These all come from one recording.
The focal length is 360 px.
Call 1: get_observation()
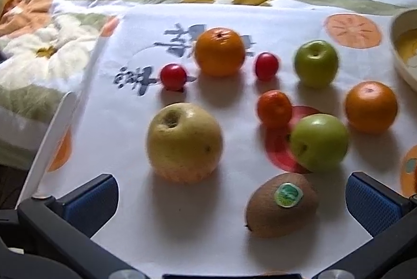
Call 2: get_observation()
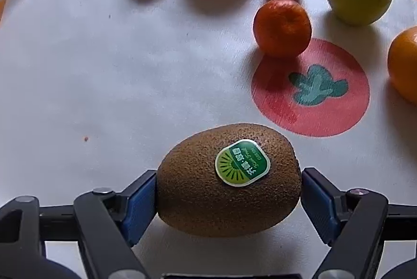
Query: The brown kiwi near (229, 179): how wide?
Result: 5.6cm
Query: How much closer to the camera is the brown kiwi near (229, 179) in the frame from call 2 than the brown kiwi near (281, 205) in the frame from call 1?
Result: 14.5cm
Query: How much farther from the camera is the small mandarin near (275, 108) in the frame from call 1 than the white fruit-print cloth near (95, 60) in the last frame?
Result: 12.9cm
